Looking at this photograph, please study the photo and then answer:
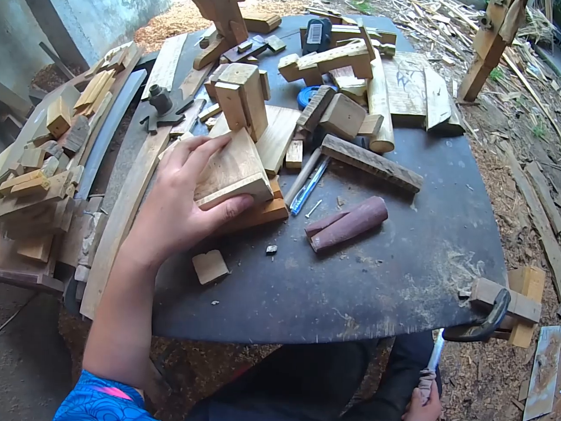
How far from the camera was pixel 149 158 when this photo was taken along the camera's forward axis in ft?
1.319

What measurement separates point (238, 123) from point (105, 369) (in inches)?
14.24

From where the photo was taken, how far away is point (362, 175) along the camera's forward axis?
1.187ft

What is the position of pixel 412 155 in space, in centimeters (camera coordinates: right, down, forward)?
(20.4, -8.7, 37.0)

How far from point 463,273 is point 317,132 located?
296mm

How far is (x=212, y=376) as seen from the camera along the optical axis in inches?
34.27

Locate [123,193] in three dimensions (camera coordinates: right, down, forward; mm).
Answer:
(-255, -32, 379)

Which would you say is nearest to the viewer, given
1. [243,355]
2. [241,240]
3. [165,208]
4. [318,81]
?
[165,208]

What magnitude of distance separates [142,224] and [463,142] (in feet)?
1.641

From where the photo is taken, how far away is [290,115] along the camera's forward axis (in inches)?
15.10

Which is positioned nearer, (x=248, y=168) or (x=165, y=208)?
(x=165, y=208)

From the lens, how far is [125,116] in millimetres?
577

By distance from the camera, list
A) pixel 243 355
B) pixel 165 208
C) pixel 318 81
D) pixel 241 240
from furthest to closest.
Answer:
pixel 243 355 > pixel 318 81 > pixel 241 240 > pixel 165 208

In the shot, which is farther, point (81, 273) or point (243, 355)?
point (243, 355)

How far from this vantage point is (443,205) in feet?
1.082

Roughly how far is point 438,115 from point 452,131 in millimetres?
46

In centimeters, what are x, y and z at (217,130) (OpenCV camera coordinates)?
(-9.3, -12.1, 38.1)

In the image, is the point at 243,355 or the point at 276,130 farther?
the point at 243,355

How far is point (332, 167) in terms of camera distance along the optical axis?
0.372 meters

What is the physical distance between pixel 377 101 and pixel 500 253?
0.298 m

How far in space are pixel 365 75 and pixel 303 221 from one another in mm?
269

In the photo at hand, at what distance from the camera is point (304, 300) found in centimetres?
29.8

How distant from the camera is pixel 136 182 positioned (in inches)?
15.12
